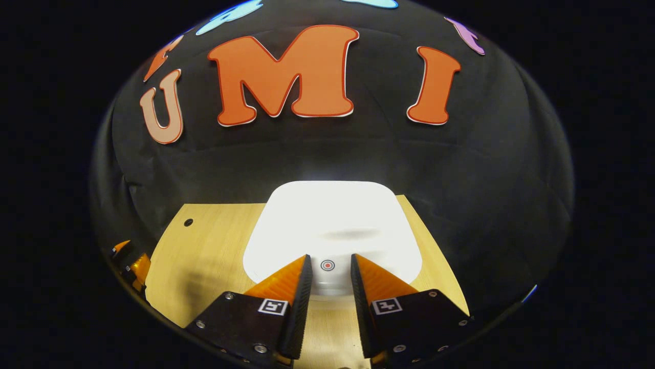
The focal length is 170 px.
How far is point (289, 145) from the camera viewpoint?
441 mm

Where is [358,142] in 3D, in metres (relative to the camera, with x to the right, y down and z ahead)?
(0.088, -0.150, 0.452)

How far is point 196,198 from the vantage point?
60.0 centimetres

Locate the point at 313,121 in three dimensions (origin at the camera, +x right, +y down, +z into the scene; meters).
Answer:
(-0.039, -0.195, 0.389)

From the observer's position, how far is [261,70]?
0.26m

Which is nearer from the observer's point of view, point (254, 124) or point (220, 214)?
point (254, 124)

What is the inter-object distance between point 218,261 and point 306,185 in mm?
460

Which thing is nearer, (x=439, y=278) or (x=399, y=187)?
(x=439, y=278)

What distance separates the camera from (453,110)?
343 mm

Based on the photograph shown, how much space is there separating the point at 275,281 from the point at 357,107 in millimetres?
422

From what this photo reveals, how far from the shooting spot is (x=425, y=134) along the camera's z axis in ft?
1.41

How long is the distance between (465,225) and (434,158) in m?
0.43

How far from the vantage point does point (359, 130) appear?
421mm

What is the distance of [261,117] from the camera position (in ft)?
1.18

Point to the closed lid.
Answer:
(328, 265)

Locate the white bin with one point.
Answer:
(332, 225)

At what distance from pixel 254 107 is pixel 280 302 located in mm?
428

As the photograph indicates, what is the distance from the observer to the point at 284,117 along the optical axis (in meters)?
0.37

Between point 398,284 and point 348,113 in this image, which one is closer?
point 398,284
